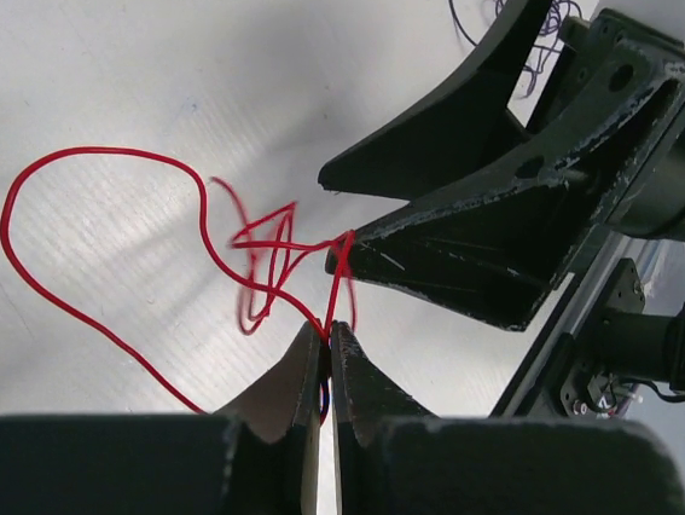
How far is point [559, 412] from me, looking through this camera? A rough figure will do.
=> 0.43 m
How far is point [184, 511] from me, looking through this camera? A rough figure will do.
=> 0.03 m
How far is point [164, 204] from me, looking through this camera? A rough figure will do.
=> 0.21 m
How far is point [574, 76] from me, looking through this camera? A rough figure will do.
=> 0.19 m
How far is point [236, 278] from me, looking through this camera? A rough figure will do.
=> 0.23 m
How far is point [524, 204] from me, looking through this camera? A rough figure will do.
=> 0.16 m
